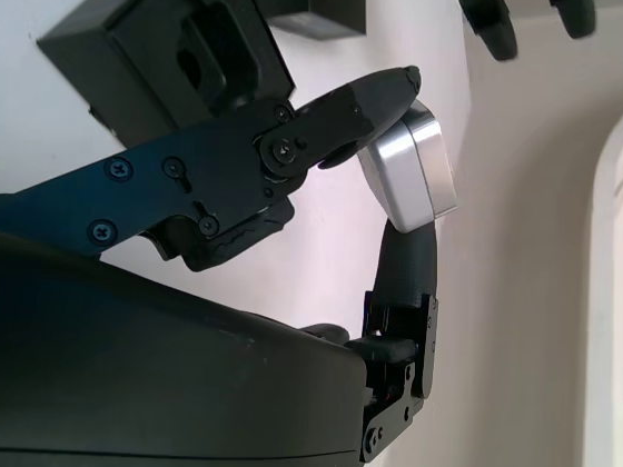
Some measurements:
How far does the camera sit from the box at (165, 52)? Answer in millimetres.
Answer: I'd say 172 mm.
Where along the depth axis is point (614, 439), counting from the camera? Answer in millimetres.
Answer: That's 774 mm.
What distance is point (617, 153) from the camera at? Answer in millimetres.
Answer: Around 864 mm.
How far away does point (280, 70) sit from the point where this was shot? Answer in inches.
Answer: Somewhere near 9.6 in.
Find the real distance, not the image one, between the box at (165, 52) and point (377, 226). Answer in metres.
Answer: I get 0.375 m.
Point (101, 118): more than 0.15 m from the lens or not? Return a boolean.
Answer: True
